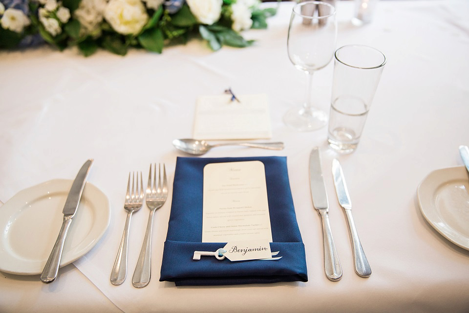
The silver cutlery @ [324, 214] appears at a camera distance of 66.0 centimeters.
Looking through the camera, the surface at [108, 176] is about 74.9 centimeters away.
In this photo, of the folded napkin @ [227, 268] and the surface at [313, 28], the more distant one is the surface at [313, 28].
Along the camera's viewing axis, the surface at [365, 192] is 69.6 centimeters out.
